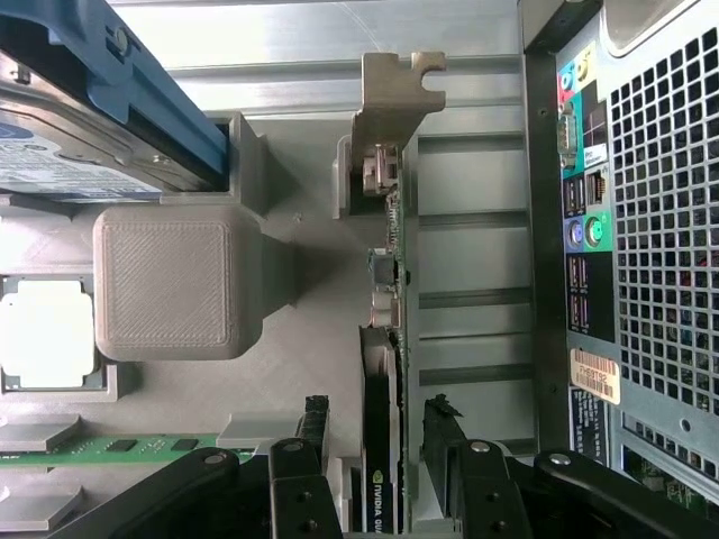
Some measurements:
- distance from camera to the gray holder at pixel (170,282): 8 cm
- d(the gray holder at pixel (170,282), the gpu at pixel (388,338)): 9 cm
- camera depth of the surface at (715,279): 13 cm
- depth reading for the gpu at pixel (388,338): 15 cm
